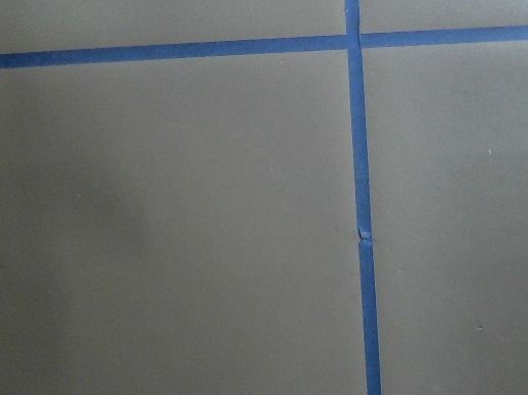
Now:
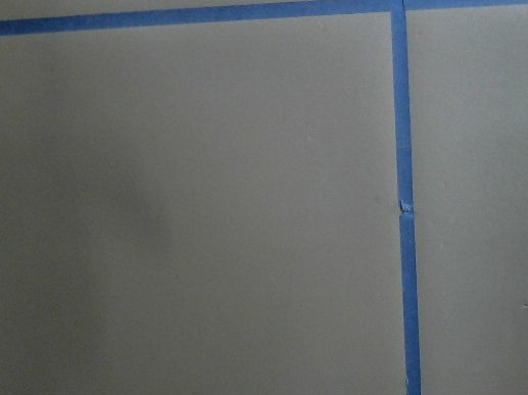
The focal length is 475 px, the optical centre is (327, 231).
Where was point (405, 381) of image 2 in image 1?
out of view
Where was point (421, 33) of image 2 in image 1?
[376, 69]
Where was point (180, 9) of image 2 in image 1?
[145, 46]
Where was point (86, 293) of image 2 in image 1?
[52, 322]
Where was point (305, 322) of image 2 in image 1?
[269, 346]
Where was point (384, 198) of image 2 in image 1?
[344, 226]
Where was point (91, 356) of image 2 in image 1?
[57, 384]
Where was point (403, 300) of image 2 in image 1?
[364, 324]
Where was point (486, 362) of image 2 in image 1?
[444, 383]
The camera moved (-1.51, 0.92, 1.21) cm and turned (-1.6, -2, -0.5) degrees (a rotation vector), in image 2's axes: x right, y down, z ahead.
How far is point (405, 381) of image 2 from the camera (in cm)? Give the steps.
Same point in image 1: out of view, so can't triangulate
Depth by eye ≈ 32.4 cm
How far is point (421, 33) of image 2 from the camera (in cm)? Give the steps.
Same point in image 1: (376, 69)
Lens distortion: small
With the camera's turn undone = (376, 69) rotated by (1.6, 2, 0.5) degrees = (395, 54)
Shift in x = 395 − 421 = -26 px
Pixels from centre = 395 − 327 = 68 px
Depth = (focal length × move right − pixels from centre × move ahead) / shift = (475 × (-1.51) − 68 × 1.21) / (-26) = (-717.25 − 82.28) / (-26) = -799.53 / (-26) = 30.8 cm
